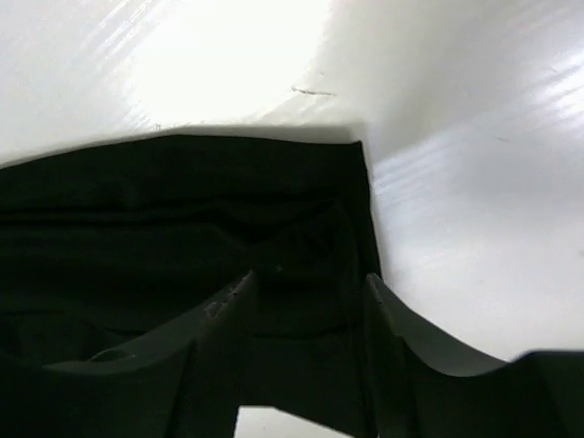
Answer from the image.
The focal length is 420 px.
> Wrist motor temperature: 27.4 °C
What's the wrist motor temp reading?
27.4 °C
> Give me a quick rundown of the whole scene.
A dark, nearly black piece of fabric with some folds lies on a shiny white surface, extending out of view on the left. Two dark gripper fingers come in from the bottom of the frame over it. The surface has bright reflections and a few small marks.
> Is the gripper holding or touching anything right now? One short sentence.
The fingertips are over the dark fabric and look to be at or near it, but I can't confirm a grip from this view.
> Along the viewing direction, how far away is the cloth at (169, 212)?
0.199 m
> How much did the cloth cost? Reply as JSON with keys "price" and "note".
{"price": null, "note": "can't tell the price from a photo"}
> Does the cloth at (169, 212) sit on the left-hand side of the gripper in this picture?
yes
